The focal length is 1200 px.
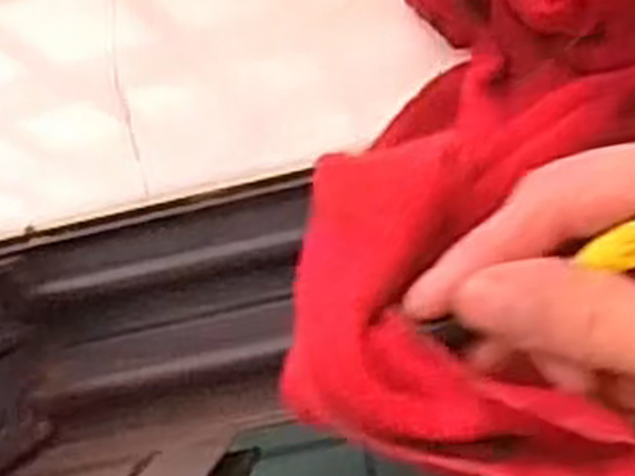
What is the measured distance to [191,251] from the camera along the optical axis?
0.436 m

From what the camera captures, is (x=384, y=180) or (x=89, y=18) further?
(x=89, y=18)

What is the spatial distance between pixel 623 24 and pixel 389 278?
0.400ft

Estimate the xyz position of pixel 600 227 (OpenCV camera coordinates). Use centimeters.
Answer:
(6.4, -0.2, 27.5)

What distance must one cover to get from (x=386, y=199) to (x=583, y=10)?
0.303 ft

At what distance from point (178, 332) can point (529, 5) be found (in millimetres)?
168

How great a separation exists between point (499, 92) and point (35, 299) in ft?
0.573

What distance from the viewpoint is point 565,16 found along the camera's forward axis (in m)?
0.365

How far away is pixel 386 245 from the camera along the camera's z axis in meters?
0.319

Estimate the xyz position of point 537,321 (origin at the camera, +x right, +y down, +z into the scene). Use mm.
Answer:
(49, 18, 271)

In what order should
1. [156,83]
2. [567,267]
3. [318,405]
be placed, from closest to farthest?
[567,267], [318,405], [156,83]

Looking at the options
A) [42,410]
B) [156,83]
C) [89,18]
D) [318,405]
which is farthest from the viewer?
[156,83]

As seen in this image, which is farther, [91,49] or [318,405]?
[91,49]

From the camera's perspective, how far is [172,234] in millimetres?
436

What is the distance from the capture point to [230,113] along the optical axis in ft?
3.753

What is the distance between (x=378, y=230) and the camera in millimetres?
322

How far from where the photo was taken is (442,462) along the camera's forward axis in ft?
0.952

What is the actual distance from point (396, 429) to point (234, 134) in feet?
2.865

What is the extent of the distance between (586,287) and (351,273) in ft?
0.217

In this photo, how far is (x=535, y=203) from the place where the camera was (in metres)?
0.280

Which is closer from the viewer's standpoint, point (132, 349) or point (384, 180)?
point (384, 180)

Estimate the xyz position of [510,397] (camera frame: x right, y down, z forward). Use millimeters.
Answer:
(45, 37, 287)

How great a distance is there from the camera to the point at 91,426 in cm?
42.1
